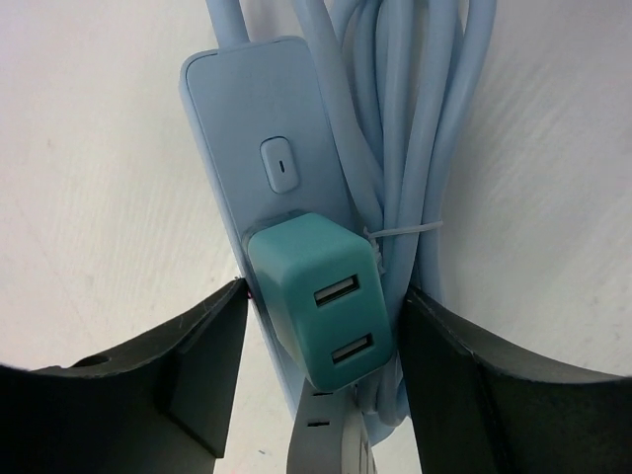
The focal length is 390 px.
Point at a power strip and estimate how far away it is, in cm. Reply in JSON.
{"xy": [330, 443], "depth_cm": 10.8}
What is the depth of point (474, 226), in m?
0.16
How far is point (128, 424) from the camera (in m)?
0.06
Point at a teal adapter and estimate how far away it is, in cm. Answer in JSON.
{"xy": [314, 269], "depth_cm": 10.1}
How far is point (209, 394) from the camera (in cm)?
10.0
